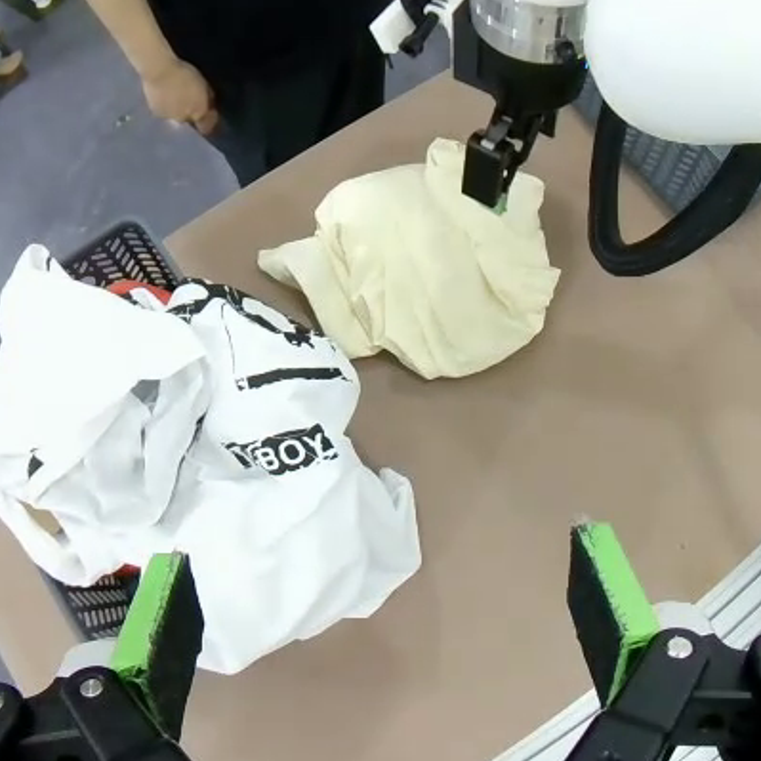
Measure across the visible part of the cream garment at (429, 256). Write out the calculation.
True size ≈ 21.1 cm
Endpoints: (361, 178), (511, 352)
Size in pixels = √((511 - 361)² + (352 - 178)²) = 230 px
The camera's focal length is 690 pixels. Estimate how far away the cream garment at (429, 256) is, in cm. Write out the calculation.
Distance from the camera = focal length · true size / size in pixels = 690 · 21.1 / 230 = 63.3 cm
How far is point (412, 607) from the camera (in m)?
0.563
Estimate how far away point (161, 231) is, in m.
1.705
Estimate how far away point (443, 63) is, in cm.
181.6
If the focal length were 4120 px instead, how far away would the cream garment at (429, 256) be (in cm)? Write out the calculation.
Distance from the camera = focal length · true size / size in pixels = 4120 · 21.1 / 230 = 378.0 cm
